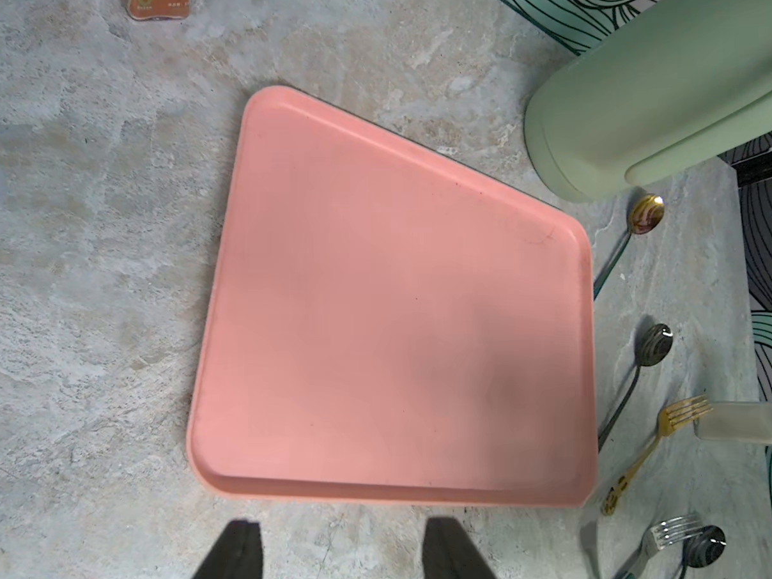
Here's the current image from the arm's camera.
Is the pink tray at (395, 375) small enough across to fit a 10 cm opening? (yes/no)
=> no
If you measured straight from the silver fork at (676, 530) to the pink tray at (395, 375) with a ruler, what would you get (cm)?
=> About 39 cm.
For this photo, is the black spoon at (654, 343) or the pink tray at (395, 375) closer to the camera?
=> The closer one is the pink tray.
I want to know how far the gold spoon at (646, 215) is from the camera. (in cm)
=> Close to 51 cm.
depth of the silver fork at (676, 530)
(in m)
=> It's about 0.46 m away.
